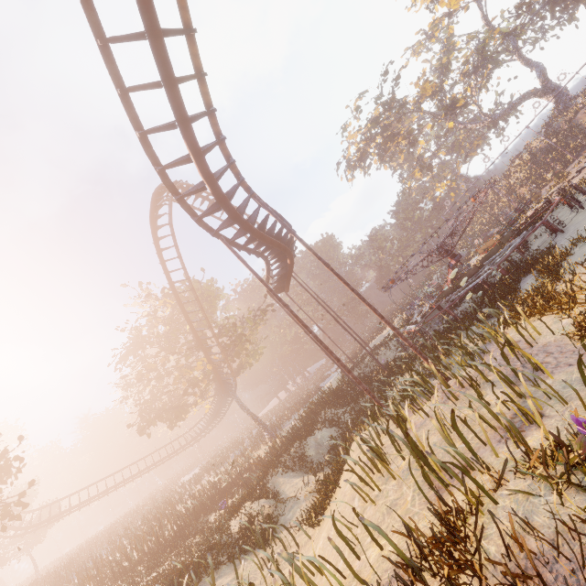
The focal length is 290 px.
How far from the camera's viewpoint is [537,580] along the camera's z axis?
257cm

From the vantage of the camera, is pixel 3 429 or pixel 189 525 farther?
pixel 3 429

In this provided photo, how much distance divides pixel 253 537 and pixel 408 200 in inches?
3024

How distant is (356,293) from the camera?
399 inches

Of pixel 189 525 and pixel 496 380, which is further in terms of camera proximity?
pixel 189 525

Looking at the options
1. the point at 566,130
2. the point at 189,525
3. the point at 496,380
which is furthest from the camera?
the point at 566,130

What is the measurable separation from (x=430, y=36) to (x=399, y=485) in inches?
2031

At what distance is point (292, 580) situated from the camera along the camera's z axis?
4.30 metres

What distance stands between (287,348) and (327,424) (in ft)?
207

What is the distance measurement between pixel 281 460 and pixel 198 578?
20.5ft

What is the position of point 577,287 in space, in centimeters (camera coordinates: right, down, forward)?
(791, -14, 815)

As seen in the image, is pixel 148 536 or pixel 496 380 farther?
pixel 148 536

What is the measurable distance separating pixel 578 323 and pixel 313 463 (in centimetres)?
1230

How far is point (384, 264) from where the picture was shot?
2616 inches

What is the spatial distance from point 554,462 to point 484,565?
5.61 ft

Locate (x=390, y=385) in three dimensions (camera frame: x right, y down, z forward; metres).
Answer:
(5.16, 4.91, 15.49)

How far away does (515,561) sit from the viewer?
268 centimetres

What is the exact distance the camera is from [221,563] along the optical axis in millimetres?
10055

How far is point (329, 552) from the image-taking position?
652 centimetres

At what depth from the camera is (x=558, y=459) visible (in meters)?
3.46

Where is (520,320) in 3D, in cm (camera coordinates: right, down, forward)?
(742, 91, 955)

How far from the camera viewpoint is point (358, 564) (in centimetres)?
490

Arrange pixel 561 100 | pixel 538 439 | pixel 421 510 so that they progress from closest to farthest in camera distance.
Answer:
1. pixel 538 439
2. pixel 421 510
3. pixel 561 100
